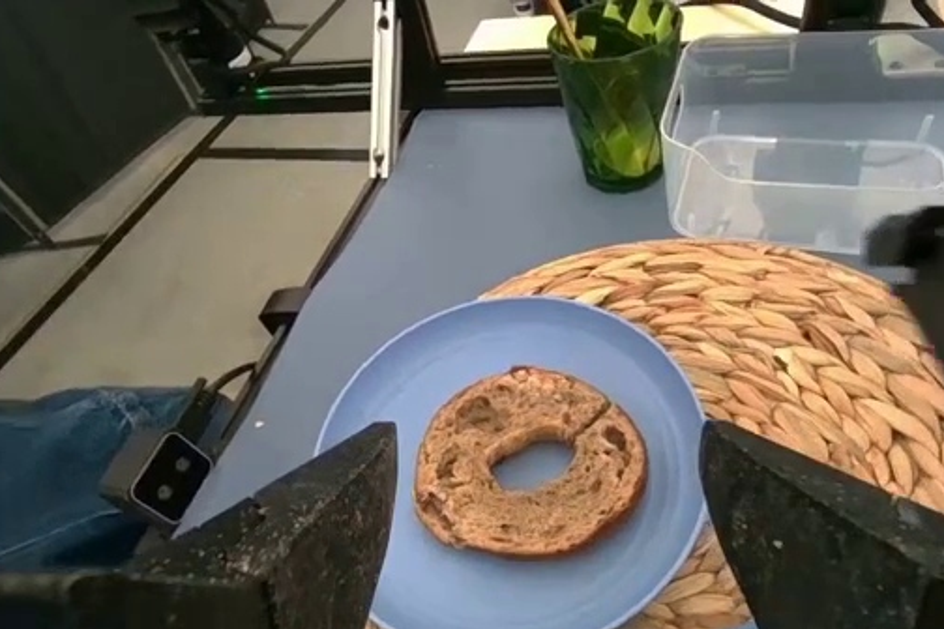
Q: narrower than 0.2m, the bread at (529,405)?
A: Yes
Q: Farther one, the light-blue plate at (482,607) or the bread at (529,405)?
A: bread
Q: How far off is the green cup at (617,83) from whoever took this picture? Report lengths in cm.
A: 39.7
